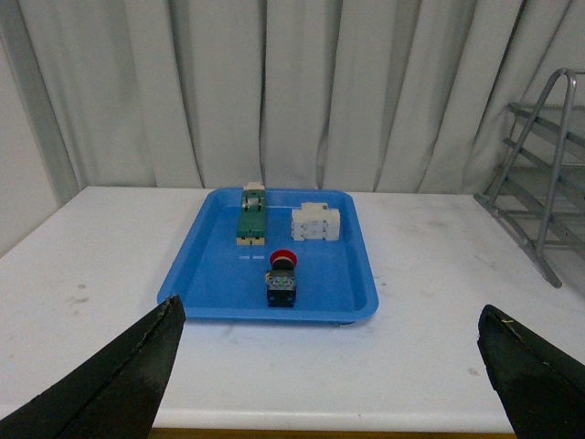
### How far does point 208,369 lie from the point of view of this shot? Use cm. Just the number.
38

### Determine whether point 218,378 or point 303,268 is closer to the camera.
point 218,378

### Give me the range from the camera to point 535,387. Use cm. Just the number.
8

### Of point 503,252 and point 107,165, which has the smaller depth?
point 503,252

### How far from point 382,234 is point 218,378? Use cm. Just the number.
36

### In the actual world, point 107,165 is how far from point 303,268? Use cm. Just the number.
48

### Checking: how far is point 382,234 from my camera right now? Use cm. Just the number.
61

